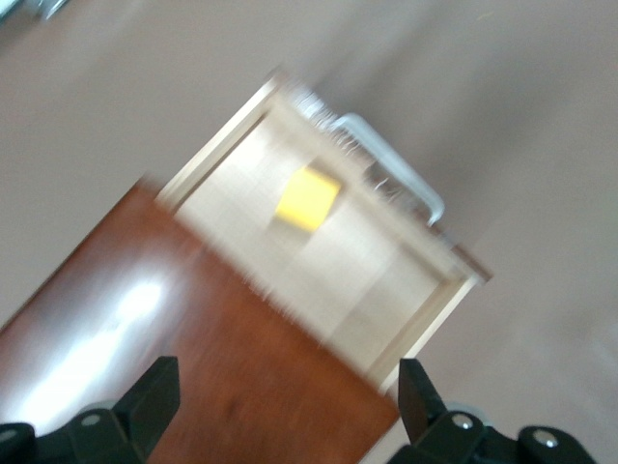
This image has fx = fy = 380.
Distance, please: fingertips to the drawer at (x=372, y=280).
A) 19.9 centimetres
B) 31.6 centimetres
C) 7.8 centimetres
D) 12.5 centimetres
B) 31.6 centimetres
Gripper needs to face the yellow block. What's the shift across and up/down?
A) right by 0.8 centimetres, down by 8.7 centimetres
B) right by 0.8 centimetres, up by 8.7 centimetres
B) right by 0.8 centimetres, up by 8.7 centimetres
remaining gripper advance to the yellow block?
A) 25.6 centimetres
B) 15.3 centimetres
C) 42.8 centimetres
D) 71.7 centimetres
A) 25.6 centimetres
